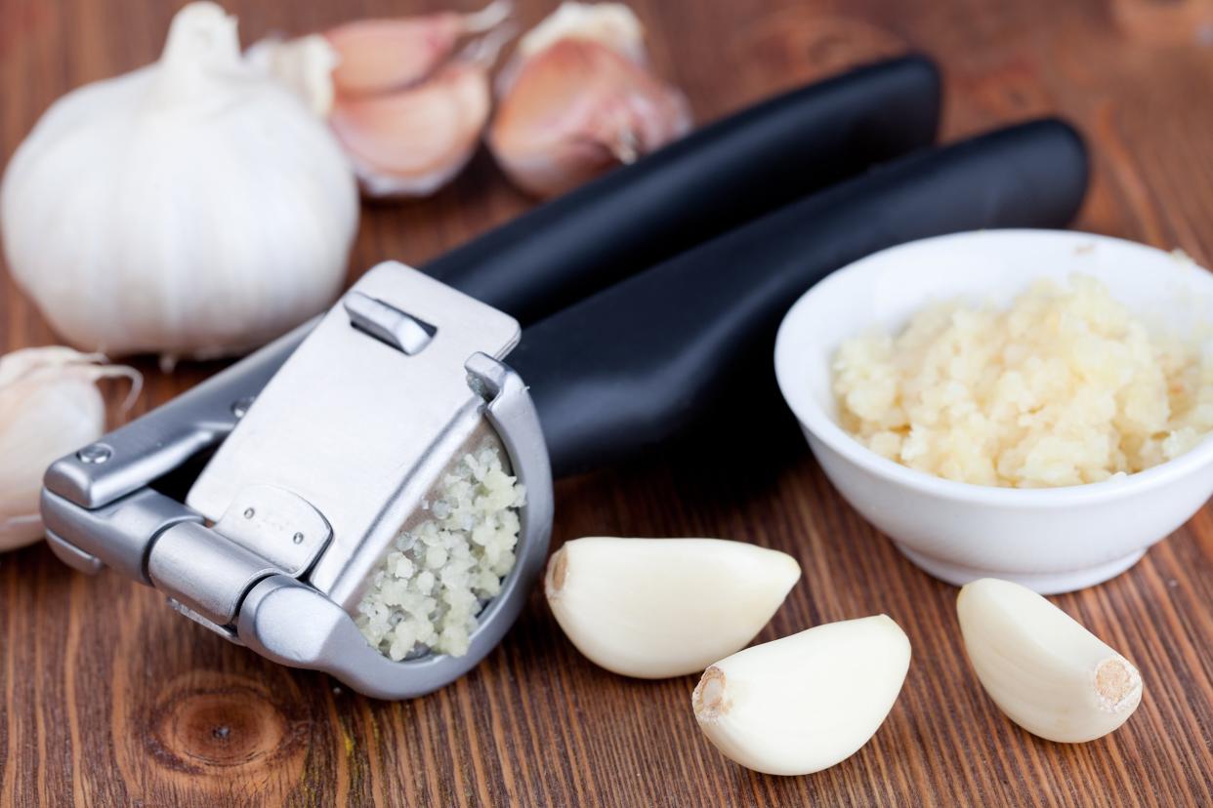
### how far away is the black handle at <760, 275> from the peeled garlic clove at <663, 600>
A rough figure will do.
2 inches

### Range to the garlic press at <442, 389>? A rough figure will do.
10 inches

